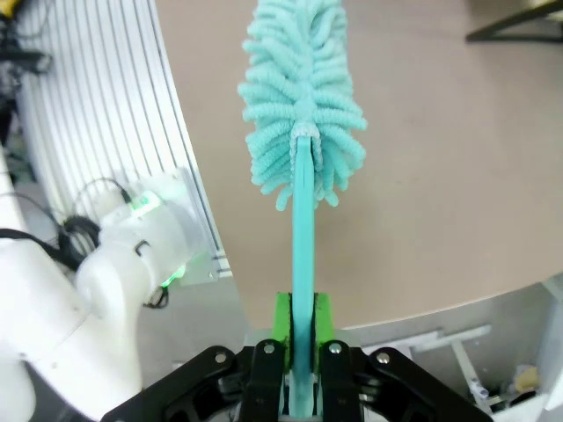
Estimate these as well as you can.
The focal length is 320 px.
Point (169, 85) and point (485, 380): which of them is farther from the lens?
Point (485, 380).
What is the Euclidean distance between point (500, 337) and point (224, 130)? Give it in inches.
72.9 inches.
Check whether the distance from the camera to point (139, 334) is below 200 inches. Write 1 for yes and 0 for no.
1
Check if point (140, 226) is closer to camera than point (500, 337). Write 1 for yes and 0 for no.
1
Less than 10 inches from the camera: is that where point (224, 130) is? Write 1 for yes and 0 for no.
0
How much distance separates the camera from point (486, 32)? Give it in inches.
12.1 inches.
